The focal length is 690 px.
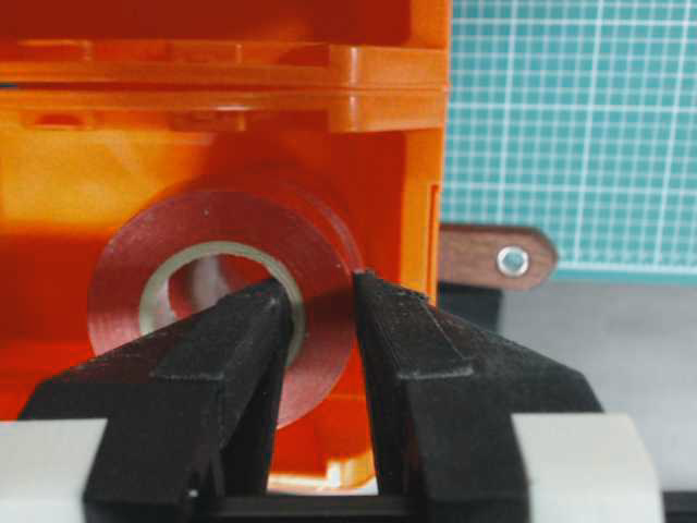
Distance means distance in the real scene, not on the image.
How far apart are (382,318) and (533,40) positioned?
34.7 centimetres

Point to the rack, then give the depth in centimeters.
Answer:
(219, 82), 16.1 centimeters

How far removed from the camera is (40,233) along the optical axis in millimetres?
256

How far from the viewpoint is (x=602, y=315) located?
0.471m

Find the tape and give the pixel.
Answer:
[212,229]

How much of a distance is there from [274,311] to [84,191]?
0.464ft

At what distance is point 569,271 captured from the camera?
1.517 ft

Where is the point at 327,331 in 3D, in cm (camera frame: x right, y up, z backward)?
(-0.2, -1.6, -14.7)

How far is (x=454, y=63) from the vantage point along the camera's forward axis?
42.7cm

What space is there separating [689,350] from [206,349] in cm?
45.3

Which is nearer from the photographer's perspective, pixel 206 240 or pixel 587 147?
pixel 206 240

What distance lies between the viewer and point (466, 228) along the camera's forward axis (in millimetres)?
277

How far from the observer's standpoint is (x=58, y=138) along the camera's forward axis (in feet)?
0.801

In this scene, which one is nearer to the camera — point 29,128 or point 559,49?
point 29,128

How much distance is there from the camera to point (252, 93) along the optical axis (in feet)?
0.532

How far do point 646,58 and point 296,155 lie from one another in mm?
279

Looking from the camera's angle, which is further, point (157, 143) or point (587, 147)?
point (587, 147)

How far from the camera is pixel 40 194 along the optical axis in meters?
0.252

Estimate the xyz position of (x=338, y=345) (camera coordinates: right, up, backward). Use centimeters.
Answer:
(0.1, -1.9, -14.8)
